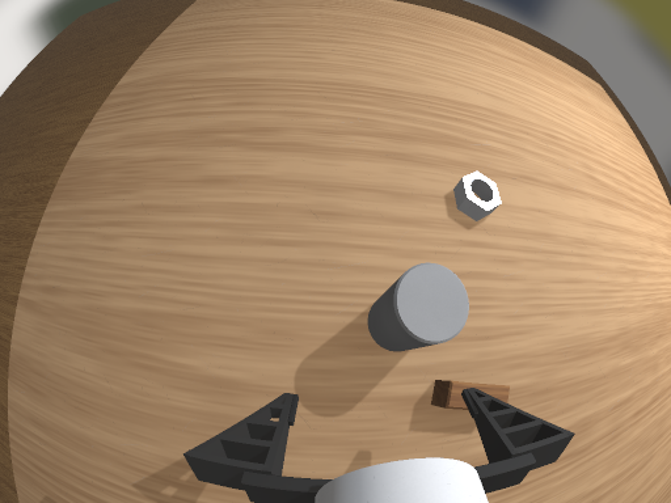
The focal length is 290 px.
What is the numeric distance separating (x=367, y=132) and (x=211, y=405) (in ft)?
0.908

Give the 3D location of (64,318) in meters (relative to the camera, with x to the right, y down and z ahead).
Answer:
(-0.241, 0.060, 0.172)

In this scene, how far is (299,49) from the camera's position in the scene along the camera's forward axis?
333mm

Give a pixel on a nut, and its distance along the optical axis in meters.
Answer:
[481,190], 0.251 meters

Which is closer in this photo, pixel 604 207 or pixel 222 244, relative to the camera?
pixel 222 244

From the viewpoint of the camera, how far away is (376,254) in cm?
22.3

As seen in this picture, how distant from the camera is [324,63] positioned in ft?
1.053

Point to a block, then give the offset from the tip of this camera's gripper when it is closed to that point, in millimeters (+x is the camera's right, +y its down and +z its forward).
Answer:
(452,393), offset (52, 19, 30)

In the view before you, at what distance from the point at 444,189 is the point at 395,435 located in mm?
216

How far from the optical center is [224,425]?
0.164 metres

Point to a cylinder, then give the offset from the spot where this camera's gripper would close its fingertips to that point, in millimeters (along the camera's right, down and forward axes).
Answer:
[420, 309], offset (19, -44, 9)

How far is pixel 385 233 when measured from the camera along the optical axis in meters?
0.231

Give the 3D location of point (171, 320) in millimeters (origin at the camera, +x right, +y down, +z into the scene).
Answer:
(-123, 51, 187)

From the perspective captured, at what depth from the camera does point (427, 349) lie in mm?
198

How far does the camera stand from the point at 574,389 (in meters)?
0.189

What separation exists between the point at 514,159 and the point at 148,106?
44.9 cm

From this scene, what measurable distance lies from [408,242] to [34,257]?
14.95 inches

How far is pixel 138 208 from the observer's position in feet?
0.718

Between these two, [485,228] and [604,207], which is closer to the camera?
[485,228]
